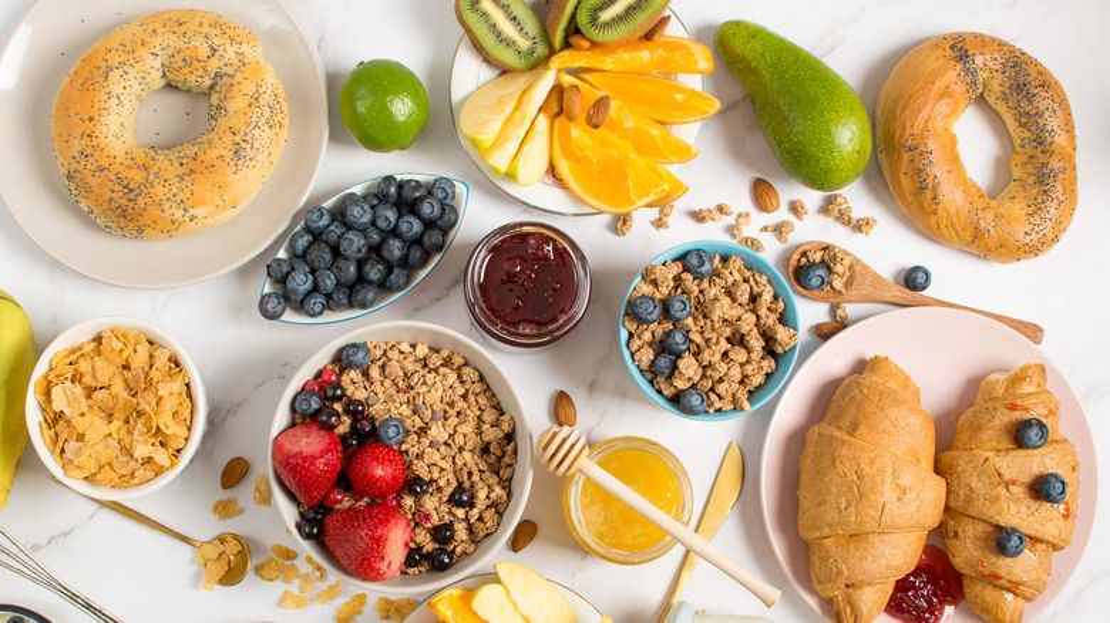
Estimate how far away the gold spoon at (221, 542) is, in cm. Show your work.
Edges: (102, 499), (230, 586)
True span across the view: about 8.3 cm
Span in the image = sqrt((230 - 102)^2 + (586 - 499)^2) = 155 px
Focal length: about 1380 px
Depth = focal length * true span / span in the image = 1380 * 8.3 / 155 = 73.9 cm
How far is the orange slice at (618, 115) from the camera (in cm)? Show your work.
Edges: (558, 78), (693, 159)
True span across the view: about 8.4 cm
Span in the image = sqrt((693 - 558)^2 + (159 - 78)^2) = 157 px
Depth = focal length * true span / span in the image = 1380 * 8.4 / 157 = 73.8 cm
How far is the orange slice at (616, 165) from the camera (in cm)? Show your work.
Edges: (555, 119), (658, 199)
True span across the view: about 6.9 cm
Span in the image = sqrt((658 - 555)^2 + (199 - 119)^2) = 130 px
Depth = focal length * true span / span in the image = 1380 * 6.9 / 130 = 73.2 cm
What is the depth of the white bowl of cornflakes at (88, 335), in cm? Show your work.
Edges: (116, 316), (116, 501)
True span across the view: about 9.4 cm
Span in the image = 501 - 316 = 185 px
Depth = focal length * true span / span in the image = 1380 * 9.4 / 185 = 70.1 cm
